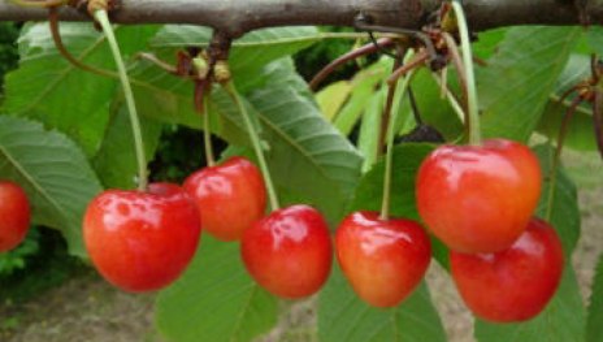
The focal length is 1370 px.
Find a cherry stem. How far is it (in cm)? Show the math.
Position in the image: (129, 98)
Opposite edges: (103, 9), (146, 189)
Apparent size = √((146 - 103)² + (189 - 9)²) = 185 px
True size ≈ 3.9 cm
Depth = focal length · true size / apparent size = 1370 · 3.9 / 185 = 28.9 cm
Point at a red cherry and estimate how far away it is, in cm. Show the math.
Position in the image: (478, 194)
Opposite edges: (419, 212), (539, 176)
Apparent size = √((539 - 419)² + (212 - 176)²) = 125 px
True size ≈ 2.3 cm
Depth = focal length · true size / apparent size = 1370 · 2.3 / 125 = 25.2 cm
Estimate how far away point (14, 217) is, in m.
0.327
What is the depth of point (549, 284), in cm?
26.8
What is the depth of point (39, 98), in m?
0.349
